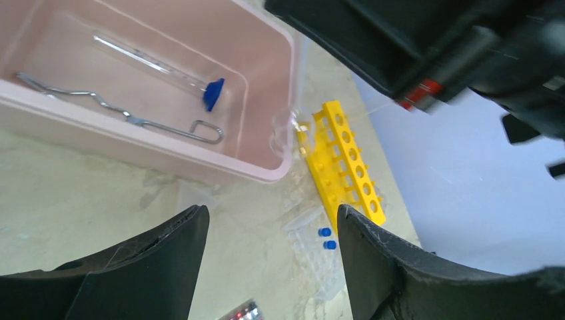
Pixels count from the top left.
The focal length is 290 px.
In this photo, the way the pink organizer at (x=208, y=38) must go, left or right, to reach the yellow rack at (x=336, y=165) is right.
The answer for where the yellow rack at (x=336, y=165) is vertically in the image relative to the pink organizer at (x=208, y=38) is down.
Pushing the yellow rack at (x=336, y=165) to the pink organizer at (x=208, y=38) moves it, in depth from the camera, closer
